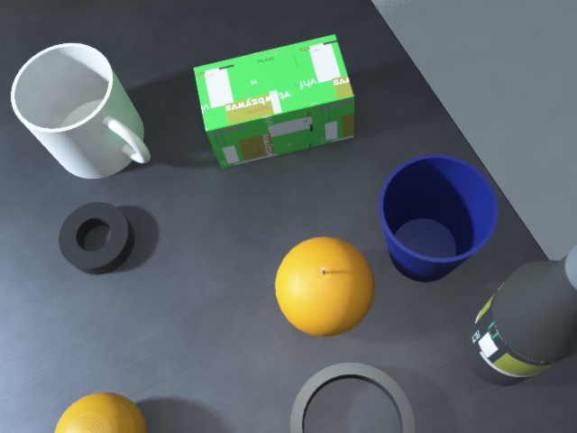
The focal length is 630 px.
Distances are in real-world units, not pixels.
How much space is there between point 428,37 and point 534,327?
1.202 meters

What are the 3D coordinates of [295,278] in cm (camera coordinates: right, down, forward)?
(0.5, 4.7, 48.0)

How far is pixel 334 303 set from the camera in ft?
1.545

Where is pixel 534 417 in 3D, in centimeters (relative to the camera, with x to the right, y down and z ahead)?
(19.1, 15.6, 49.2)

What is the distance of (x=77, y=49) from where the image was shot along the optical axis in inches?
21.98

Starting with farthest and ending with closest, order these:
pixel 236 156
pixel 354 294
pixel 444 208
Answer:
pixel 236 156 → pixel 444 208 → pixel 354 294

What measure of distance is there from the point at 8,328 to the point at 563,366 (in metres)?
0.471

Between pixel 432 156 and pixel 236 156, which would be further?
pixel 236 156

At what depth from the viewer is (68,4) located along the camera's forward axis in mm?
691

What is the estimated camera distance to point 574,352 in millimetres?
374

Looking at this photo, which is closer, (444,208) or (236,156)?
(444,208)

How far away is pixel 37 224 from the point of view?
59.3 cm

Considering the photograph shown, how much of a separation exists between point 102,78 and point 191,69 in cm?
9.3

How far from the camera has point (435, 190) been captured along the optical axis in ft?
1.695

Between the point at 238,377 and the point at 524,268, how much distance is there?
25.1 centimetres

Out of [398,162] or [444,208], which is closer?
[444,208]

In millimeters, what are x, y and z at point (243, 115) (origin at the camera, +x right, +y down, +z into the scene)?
(-38, -85, 534)

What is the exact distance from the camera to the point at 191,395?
52.1cm

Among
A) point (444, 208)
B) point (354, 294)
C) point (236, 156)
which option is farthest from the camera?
point (236, 156)

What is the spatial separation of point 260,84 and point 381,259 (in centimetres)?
18.5

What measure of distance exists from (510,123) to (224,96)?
0.974m

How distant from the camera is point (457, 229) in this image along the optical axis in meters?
0.536

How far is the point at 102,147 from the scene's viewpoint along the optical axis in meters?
0.563
